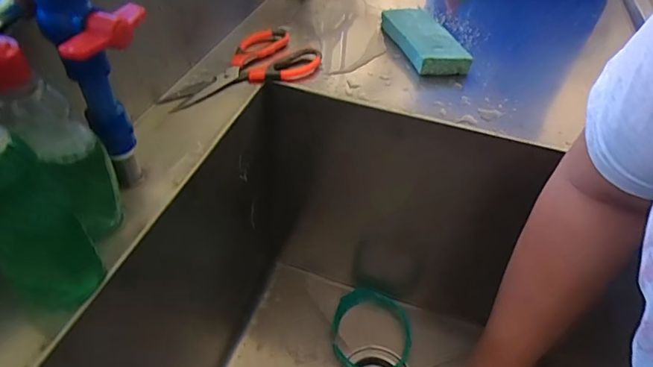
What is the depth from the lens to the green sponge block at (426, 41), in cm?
58.5
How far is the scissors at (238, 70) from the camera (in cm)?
50.6
